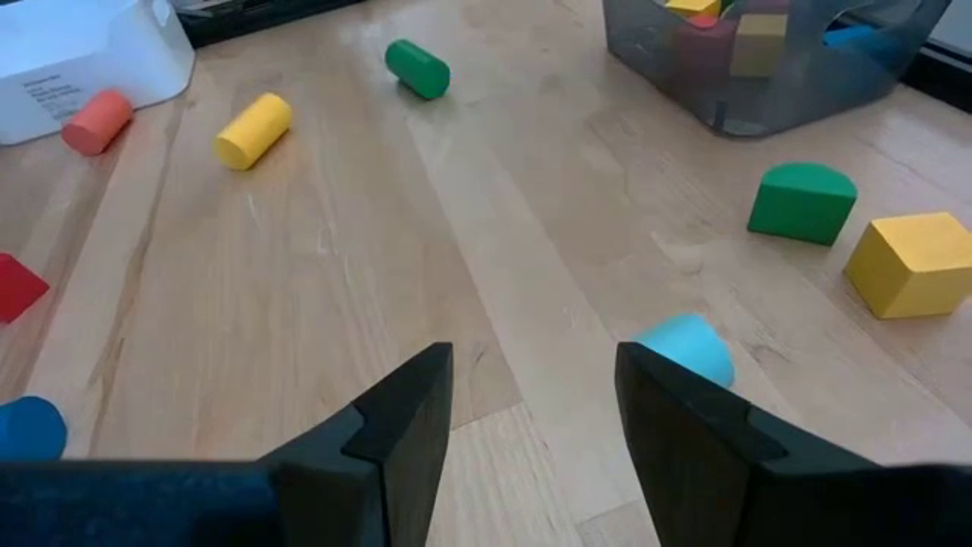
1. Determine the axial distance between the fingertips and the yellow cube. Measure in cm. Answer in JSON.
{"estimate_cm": 8.0}
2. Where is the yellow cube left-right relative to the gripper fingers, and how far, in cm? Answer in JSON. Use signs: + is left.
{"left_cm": -15.1}
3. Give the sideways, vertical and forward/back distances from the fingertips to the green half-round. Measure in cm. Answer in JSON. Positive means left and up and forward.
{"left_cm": -13.5, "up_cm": 0.8, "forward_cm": 12.7}
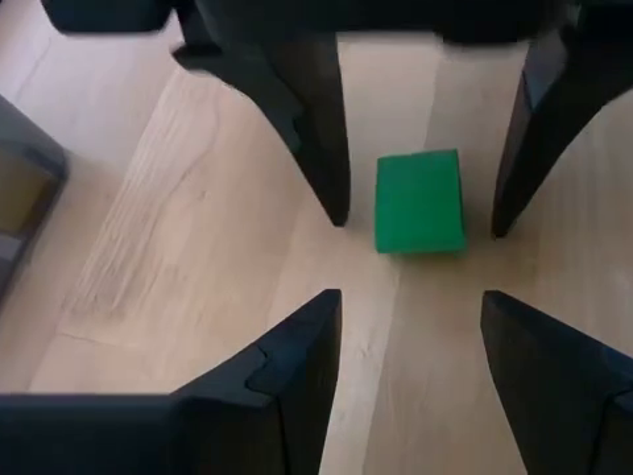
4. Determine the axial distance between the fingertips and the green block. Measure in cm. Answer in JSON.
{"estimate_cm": 4.3}
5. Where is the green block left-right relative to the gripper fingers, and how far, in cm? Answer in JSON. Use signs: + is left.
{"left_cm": -0.5}
